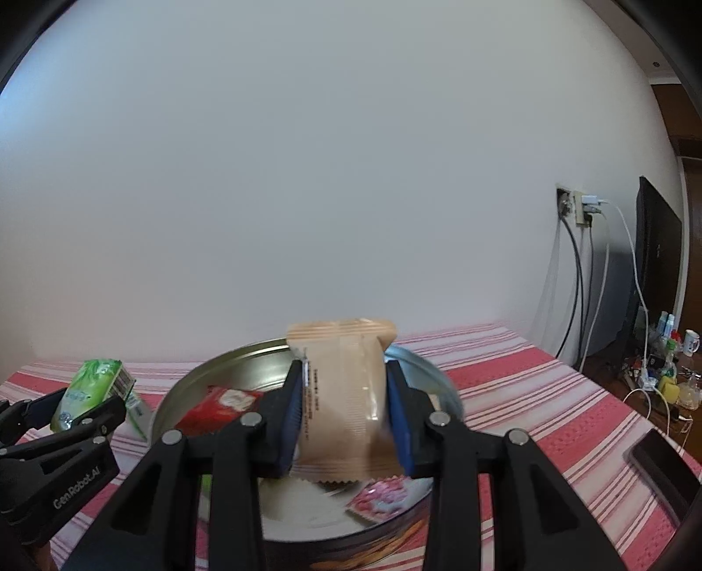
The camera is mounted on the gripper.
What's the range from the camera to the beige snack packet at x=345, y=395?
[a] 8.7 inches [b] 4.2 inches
b

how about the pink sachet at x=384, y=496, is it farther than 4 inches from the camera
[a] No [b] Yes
b

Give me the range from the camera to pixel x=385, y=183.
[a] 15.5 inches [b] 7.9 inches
a

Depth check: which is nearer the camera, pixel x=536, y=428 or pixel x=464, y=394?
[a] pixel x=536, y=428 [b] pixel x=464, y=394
a

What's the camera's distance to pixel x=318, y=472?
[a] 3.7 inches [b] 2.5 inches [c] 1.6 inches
a

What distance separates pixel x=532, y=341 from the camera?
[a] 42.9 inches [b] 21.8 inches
b

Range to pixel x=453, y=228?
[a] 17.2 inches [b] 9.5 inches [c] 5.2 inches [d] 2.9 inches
a

